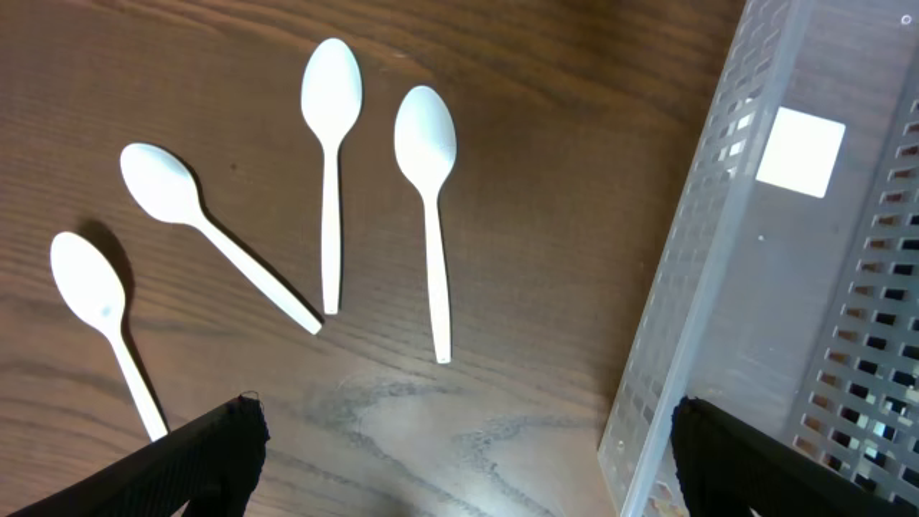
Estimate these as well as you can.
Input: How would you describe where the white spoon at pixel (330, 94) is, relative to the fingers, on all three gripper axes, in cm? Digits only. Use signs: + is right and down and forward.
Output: (-8.0, -3.8, 22.6)
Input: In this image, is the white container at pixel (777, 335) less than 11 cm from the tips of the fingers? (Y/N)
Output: N
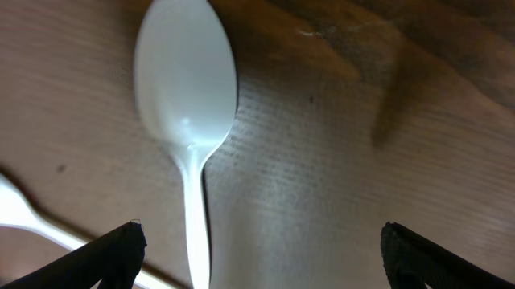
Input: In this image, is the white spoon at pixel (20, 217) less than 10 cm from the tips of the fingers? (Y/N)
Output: N
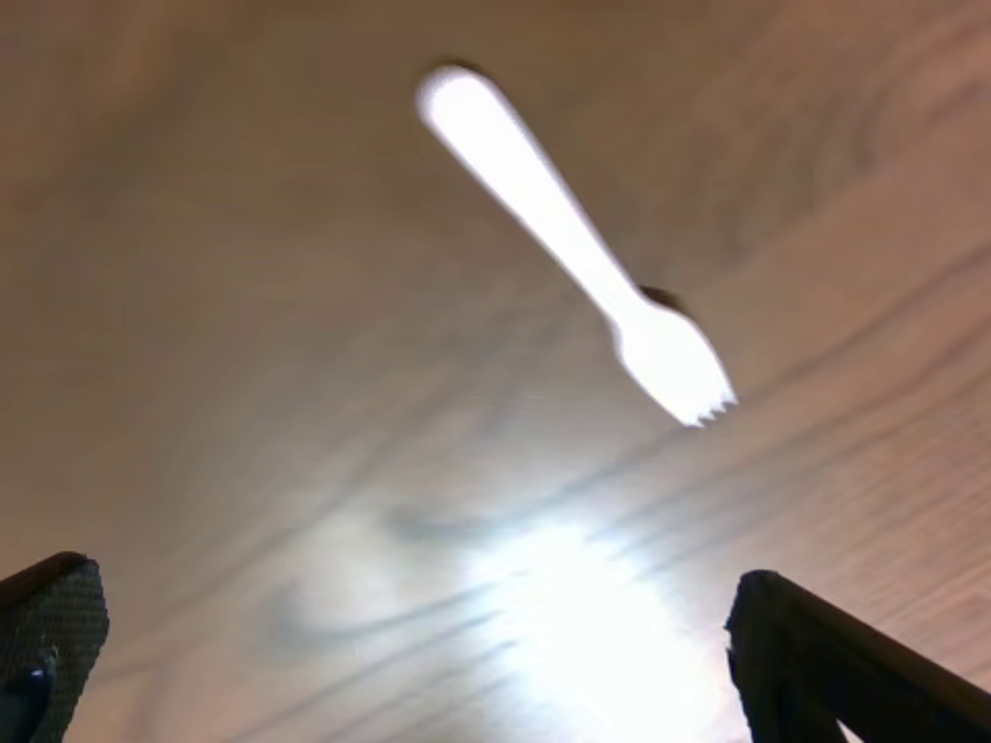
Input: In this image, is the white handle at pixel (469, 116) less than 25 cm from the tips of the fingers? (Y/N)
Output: Y
